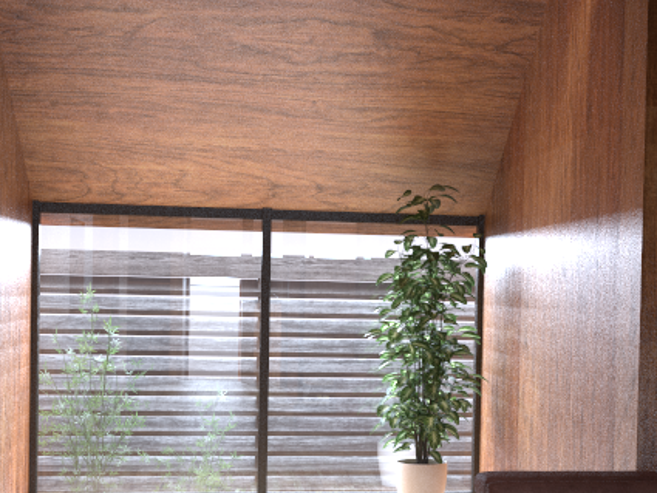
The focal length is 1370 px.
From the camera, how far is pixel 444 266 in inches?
287

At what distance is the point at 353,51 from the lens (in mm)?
6378

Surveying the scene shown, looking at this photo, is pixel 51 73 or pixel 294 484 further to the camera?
pixel 294 484

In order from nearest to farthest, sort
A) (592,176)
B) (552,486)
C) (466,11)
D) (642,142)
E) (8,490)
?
1. (552,486)
2. (642,142)
3. (592,176)
4. (466,11)
5. (8,490)

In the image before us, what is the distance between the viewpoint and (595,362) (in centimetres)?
507

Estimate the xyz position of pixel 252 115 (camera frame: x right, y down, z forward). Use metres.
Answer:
(-0.36, -0.63, 6.77)

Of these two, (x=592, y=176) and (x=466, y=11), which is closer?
(x=592, y=176)

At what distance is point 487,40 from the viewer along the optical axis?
6314 mm

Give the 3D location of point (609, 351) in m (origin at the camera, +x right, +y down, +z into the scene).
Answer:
(1.02, 0.38, 4.88)

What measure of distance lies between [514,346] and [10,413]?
7.94 feet

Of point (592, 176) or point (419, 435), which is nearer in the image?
point (592, 176)

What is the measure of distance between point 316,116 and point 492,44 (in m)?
0.97

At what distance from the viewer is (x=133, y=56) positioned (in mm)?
6409

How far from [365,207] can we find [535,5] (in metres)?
1.74

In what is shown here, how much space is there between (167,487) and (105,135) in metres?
1.90

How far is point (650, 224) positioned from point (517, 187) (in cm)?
214

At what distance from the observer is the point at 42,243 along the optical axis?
739cm

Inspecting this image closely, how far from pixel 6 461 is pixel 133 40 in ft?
6.71

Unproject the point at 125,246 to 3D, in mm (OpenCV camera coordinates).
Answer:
(-1055, 6, 7413)

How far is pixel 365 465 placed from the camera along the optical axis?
746 centimetres

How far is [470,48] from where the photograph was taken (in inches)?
250

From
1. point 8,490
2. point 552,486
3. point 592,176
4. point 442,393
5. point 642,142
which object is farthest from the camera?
point 442,393

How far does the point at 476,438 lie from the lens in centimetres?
747
